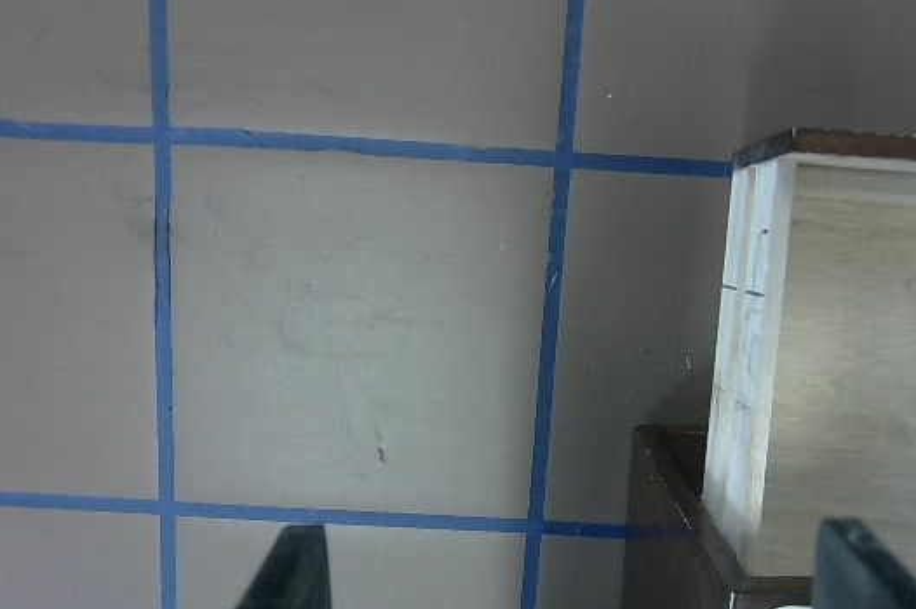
- In this picture, the drawer at (902, 369) is left of the gripper or right?
a: left
b: right
- b
- The drawer at (902, 369): how far in front of the fingers, along the direction the hand points?
a: 23 cm
b: 109 cm
c: 39 cm
d: 65 cm
- a
